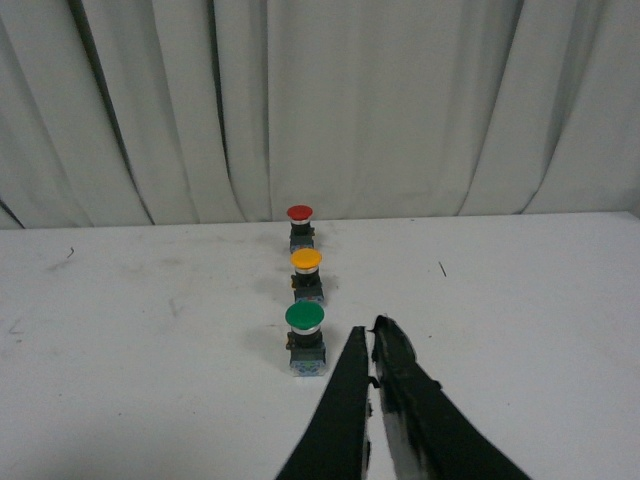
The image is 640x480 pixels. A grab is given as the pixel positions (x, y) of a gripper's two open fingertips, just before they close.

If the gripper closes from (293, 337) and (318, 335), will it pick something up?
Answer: No

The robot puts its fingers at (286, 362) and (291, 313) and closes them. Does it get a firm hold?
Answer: Yes

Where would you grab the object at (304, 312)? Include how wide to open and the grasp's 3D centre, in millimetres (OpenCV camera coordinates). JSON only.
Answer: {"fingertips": [[276, 338], [334, 334]], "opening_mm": 59, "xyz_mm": [-15, 93, 401]}

